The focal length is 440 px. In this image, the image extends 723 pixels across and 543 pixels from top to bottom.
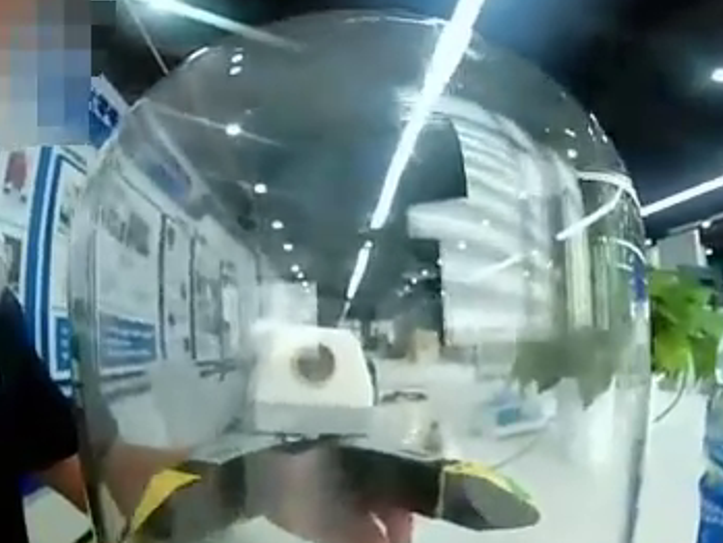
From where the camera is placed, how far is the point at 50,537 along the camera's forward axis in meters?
1.241

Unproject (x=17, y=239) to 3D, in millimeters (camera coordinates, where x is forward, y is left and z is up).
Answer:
(1399, 1404, 212)

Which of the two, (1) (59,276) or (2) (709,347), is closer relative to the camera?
(2) (709,347)

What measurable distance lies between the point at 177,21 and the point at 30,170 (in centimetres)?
138.0

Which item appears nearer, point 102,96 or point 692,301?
point 692,301

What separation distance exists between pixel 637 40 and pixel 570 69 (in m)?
0.566

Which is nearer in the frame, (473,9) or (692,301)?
(692,301)

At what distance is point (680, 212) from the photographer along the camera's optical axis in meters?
4.057

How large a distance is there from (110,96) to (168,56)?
54.2 cm

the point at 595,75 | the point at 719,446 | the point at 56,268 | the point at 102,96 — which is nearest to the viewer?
the point at 719,446

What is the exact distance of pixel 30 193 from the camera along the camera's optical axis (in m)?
1.487

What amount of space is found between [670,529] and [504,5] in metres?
2.727

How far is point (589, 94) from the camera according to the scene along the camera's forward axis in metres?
2.828

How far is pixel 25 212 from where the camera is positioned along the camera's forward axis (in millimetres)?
1459

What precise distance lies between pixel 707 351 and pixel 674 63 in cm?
290.8

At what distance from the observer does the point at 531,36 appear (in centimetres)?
241.3

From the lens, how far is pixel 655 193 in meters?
3.843

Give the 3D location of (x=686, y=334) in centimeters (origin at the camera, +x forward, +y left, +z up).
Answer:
(45.6, -42.6, -6.1)

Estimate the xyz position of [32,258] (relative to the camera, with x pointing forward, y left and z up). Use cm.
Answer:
(149.8, 140.4, 13.3)

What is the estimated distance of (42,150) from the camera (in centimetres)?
156.3

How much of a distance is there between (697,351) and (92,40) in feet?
9.250

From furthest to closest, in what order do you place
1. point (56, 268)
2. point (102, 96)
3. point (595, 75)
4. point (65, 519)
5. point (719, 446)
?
point (595, 75)
point (102, 96)
point (56, 268)
point (65, 519)
point (719, 446)

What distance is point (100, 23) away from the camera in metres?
1.874
